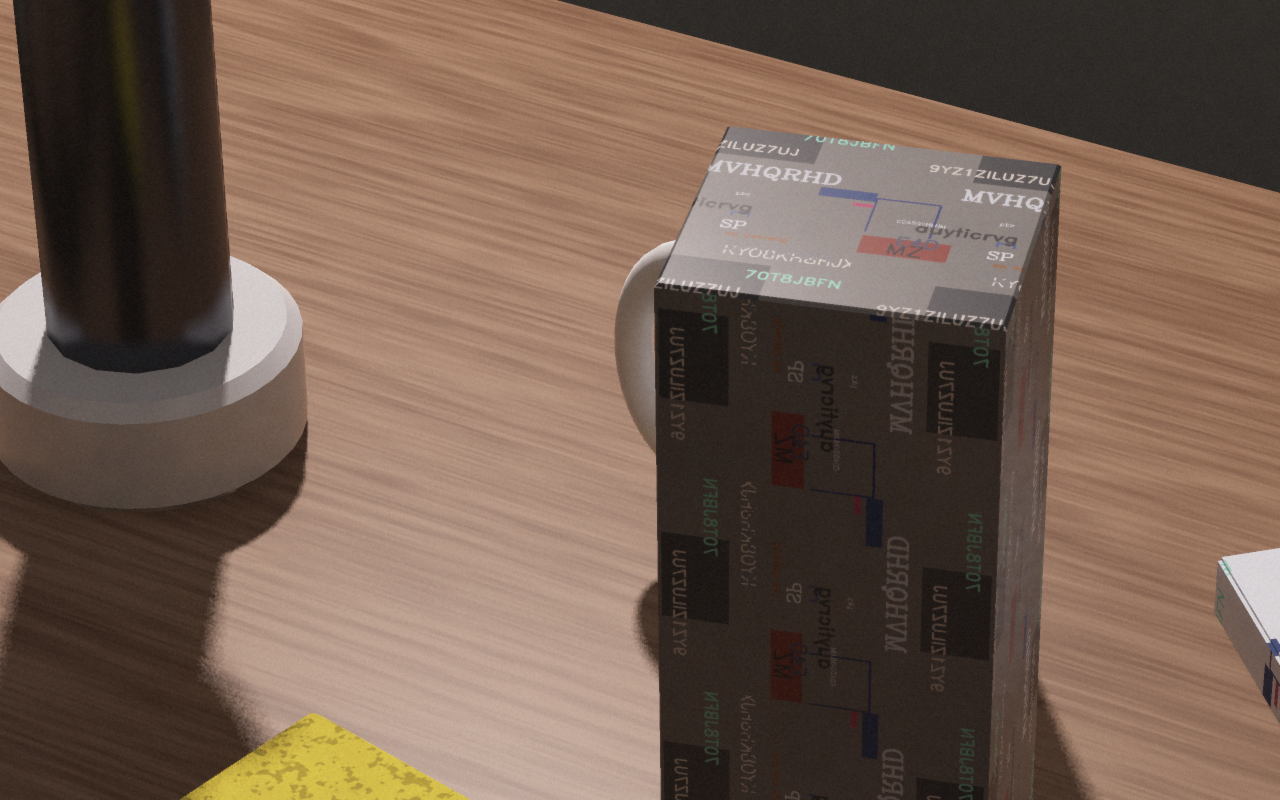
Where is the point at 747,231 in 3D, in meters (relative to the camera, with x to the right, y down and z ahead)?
(0.022, -0.034, 0.914)

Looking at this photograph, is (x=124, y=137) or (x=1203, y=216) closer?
(x=124, y=137)

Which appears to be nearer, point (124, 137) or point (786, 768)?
point (786, 768)

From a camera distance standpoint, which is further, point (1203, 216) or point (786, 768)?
point (1203, 216)

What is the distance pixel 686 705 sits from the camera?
37.59 inches

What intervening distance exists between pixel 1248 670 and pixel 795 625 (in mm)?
234

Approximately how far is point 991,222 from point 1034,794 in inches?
8.85

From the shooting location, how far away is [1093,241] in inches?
51.37

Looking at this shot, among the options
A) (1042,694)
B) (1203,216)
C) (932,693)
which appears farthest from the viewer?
(1203,216)

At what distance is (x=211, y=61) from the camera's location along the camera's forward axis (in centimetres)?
116.1

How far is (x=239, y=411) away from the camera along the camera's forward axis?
1189 mm

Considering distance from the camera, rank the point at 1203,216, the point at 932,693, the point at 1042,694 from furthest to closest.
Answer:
the point at 1203,216
the point at 1042,694
the point at 932,693

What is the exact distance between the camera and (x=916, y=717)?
94.2 centimetres

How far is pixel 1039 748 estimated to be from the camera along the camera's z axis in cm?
111.1

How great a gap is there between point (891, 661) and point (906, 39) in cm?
65.6

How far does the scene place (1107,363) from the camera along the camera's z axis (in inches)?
49.29

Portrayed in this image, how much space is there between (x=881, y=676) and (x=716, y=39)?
69.5cm

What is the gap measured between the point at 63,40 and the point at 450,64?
0.272 metres

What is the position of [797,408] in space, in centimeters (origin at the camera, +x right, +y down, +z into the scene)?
(3.2, 0.2, 90.6)

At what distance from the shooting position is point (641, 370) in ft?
3.801

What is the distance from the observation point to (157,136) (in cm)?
115.3

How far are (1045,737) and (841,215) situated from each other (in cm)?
23.8

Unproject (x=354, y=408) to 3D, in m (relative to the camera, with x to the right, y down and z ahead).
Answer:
(-0.078, 0.002, 1.238)
